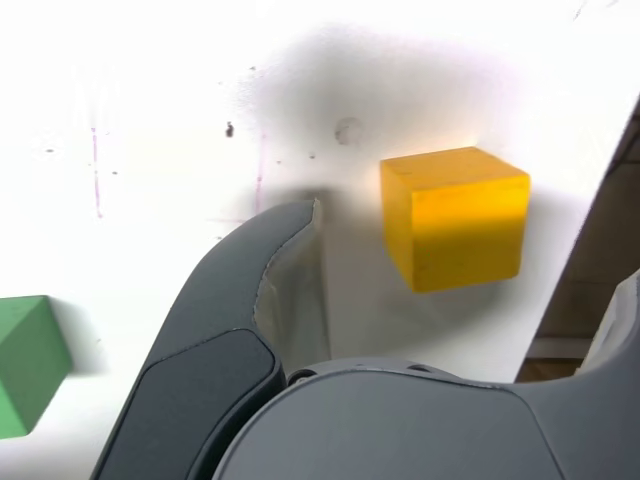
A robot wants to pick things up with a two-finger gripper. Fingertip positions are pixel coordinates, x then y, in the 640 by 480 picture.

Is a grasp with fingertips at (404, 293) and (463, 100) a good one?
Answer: Yes

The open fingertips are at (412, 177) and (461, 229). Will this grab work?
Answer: No

